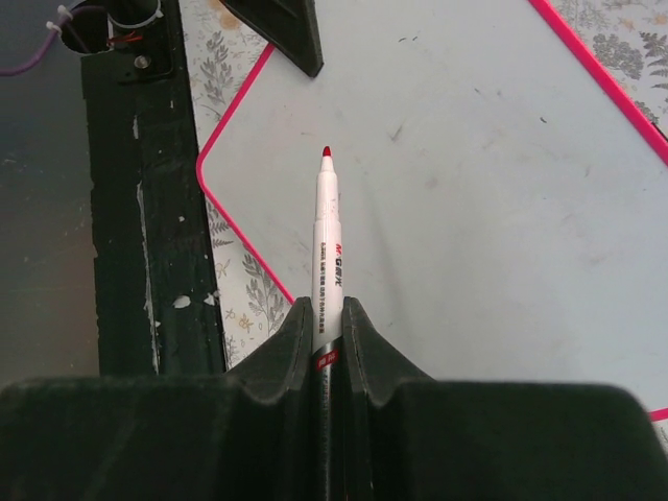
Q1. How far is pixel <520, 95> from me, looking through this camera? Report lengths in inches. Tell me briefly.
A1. About 8.7 inches from the camera.

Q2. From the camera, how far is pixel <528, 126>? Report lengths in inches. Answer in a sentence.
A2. That's 8.8 inches.

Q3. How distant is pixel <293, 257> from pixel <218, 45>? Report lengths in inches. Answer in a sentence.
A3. That's roughly 13.0 inches.

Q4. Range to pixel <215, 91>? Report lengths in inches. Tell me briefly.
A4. Roughly 19.1 inches from the viewpoint.

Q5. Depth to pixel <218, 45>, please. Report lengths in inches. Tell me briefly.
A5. 19.9 inches, roughly.

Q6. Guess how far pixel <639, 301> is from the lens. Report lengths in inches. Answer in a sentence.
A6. The depth is 8.1 inches.

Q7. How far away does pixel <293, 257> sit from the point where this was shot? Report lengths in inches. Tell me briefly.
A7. Approximately 13.3 inches.

